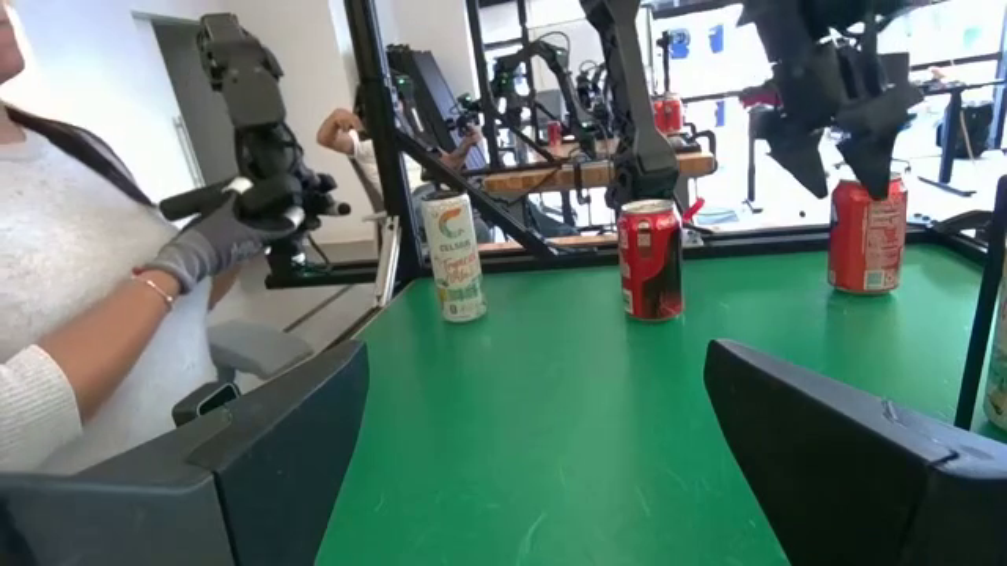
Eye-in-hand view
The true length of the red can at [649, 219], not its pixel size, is 12.7 cm.
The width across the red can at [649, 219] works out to 6.5 cm.
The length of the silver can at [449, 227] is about 15.5 cm.
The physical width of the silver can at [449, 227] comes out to 5.6 cm.
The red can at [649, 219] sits 51.9 cm from the camera.
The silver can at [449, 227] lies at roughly 58.8 cm from the camera.
